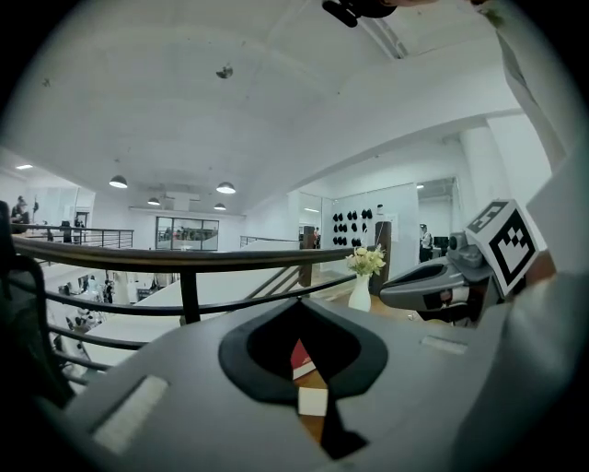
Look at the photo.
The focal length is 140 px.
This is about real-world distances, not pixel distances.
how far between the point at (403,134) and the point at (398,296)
1.75 m

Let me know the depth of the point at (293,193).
3.51 m

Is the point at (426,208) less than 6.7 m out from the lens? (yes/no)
yes

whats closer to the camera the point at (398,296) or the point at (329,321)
the point at (329,321)

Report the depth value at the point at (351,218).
3.93 m

